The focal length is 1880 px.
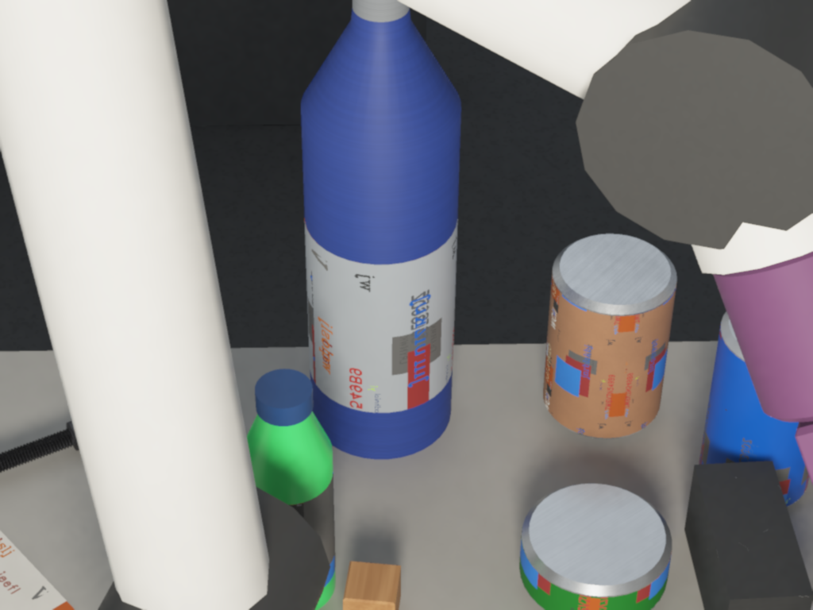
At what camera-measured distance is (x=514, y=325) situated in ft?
7.87

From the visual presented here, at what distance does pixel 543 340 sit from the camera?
2.38m

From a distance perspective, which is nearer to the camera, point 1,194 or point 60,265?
point 60,265

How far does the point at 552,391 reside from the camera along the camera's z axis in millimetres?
1162

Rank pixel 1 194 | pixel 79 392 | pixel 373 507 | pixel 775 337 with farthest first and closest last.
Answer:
pixel 1 194 > pixel 373 507 > pixel 79 392 > pixel 775 337

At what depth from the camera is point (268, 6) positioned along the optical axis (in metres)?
2.59

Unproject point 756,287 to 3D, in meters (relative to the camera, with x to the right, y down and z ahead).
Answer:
(0.133, -0.006, 0.713)

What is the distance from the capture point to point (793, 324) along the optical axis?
2.331 feet

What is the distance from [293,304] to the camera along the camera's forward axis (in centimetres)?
242.4

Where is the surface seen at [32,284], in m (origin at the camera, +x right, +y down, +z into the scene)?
(-0.488, -0.026, 2.450)

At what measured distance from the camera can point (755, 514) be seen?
1.04 meters

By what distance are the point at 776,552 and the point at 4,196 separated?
1.76 metres

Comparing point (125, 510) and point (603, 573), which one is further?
point (603, 573)

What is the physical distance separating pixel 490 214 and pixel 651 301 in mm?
1479

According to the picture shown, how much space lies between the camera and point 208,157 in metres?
2.66

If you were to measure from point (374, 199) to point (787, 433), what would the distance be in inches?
10.76

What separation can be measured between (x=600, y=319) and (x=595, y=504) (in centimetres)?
10.8
